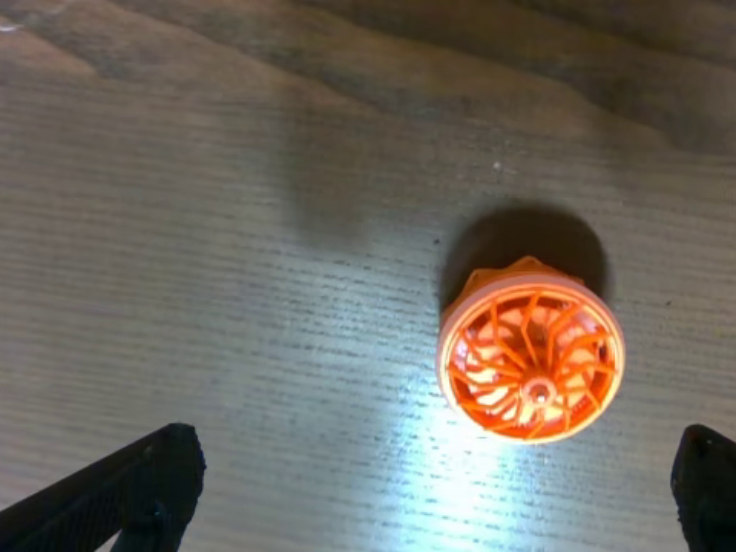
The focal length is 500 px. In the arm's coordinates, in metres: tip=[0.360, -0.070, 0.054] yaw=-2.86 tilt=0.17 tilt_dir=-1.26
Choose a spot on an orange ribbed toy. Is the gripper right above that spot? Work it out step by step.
Orange ribbed toy: pixel (532, 368)
Going straight down, the gripper lands at: (427, 324)
Error right in the picture ≈ 0.028 m
Error up in the picture ≈ -0.001 m
Picture right, in the arm's axes = (cos(yaw), sin(yaw)) = (cos(-2.86), sin(-2.86)) = (-0.961, -0.278)
Picture up, in the arm's axes = (-sin(yaw), cos(yaw)) = (0.278, -0.961)
Move = error right × picture right + error up × picture up = 0.028 × (-0.961, -0.278) + (-0.001) × (0.278, -0.961) = (-0.027, -0.007) m
Target = tip + move = (0.360, -0.070) + (-0.027, -0.007) = (0.333, -0.077) m
Distance to move = √((-0.027)² + (-0.007)²) = 0.028 m
Lined up (within 0.02 m)? 0.028 ≥ 0.02, so no
